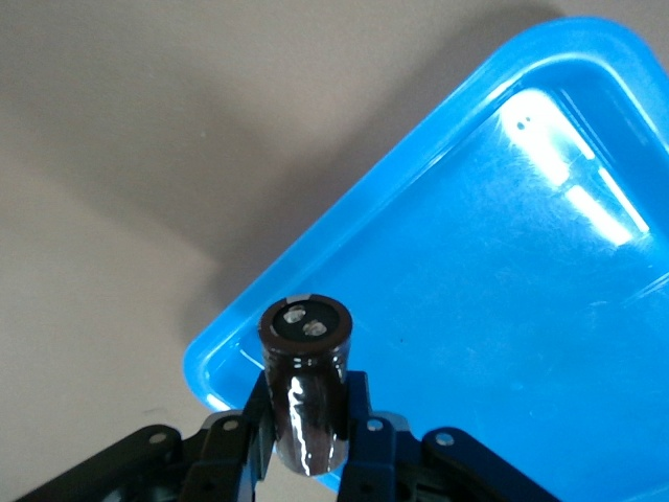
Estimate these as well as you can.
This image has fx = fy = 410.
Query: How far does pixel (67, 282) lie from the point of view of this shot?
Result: 24.4 cm.
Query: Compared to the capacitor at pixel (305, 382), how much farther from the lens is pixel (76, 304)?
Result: 12.8 cm.
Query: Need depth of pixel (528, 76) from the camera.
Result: 14.3 cm.
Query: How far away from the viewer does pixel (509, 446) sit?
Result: 27.1 cm.
